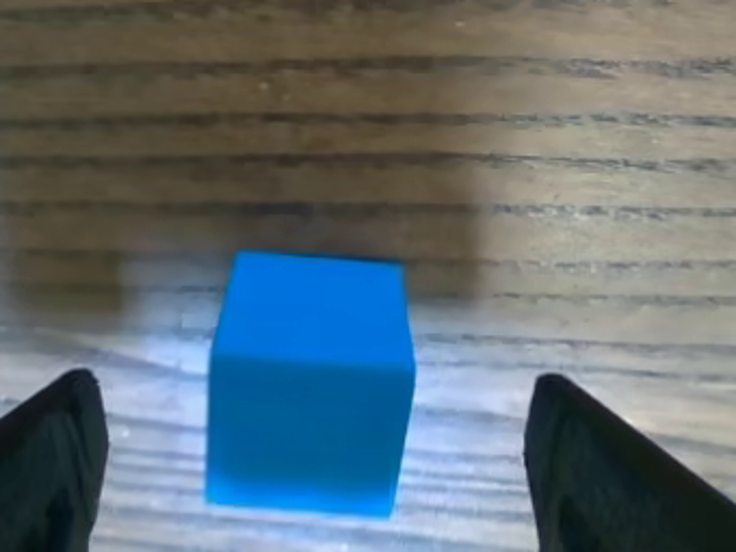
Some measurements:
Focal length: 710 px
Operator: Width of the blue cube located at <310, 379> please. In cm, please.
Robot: 2.7
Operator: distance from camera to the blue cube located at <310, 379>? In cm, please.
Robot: 9.1
